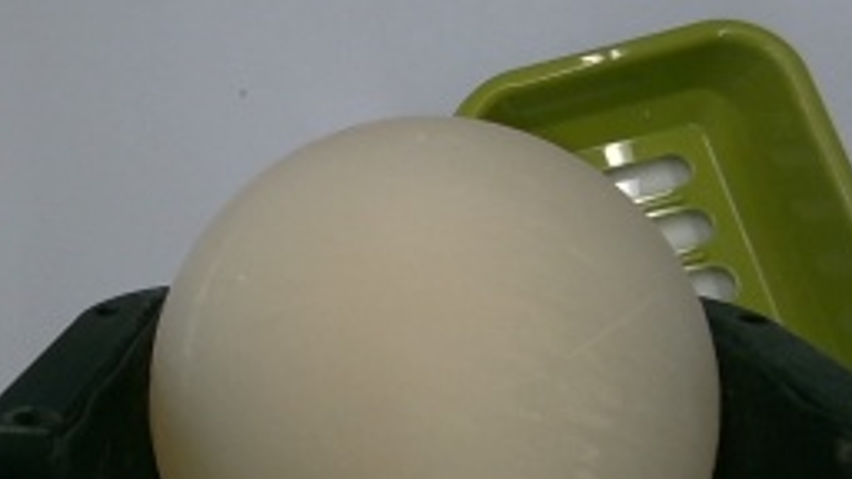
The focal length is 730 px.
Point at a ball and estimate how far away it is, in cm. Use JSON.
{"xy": [437, 377], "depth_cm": 7.3}
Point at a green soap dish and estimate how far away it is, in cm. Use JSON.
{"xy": [687, 108], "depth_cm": 20.2}
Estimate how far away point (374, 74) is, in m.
0.234
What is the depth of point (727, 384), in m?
0.081
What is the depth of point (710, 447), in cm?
8.1
